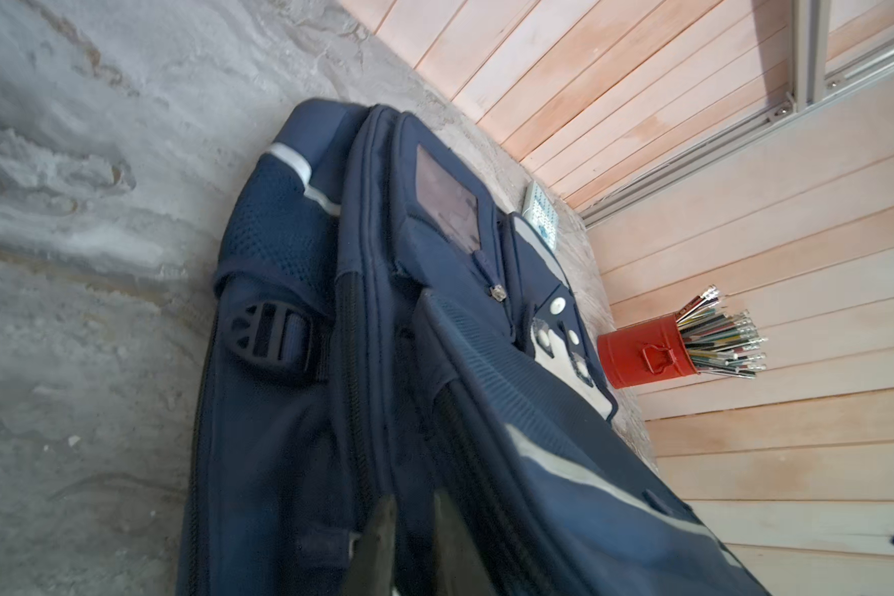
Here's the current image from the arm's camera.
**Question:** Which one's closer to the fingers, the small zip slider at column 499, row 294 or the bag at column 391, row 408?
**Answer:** the bag

